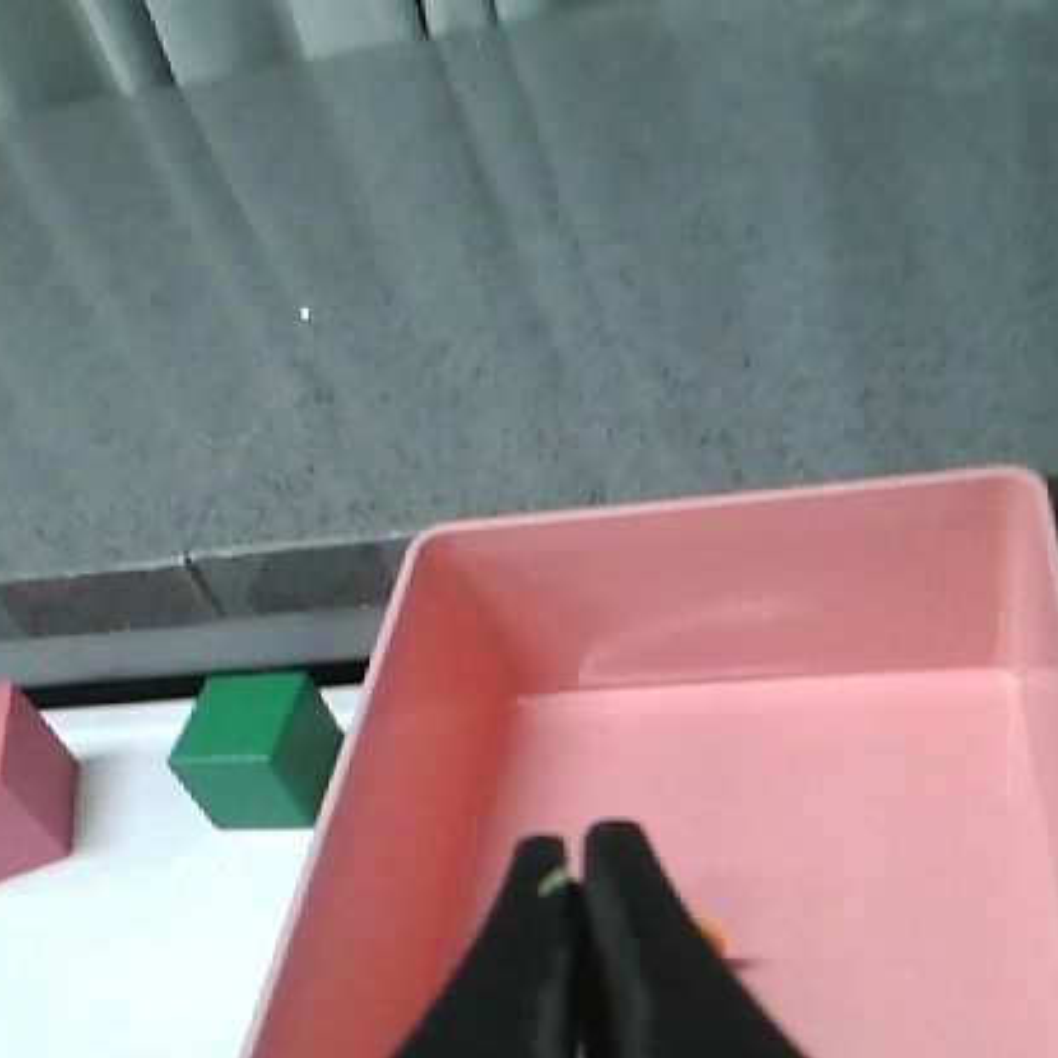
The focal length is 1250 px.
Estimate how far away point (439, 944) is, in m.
0.466
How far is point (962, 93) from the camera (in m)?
0.702
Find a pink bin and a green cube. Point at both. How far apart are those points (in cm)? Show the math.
Pink bin: pixel (824, 687), depth ≈ 52.3 cm
Green cube: pixel (253, 758), depth ≈ 51.0 cm
Difference in the image plane ≈ 23.6 cm
Depth difference = 52.3 − 51.0 = 1.3 cm
Distance = √(difference in the image plane² + depth difference²) = √(23.6² + 1.3²) = 23.6 cm
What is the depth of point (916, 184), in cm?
63.5
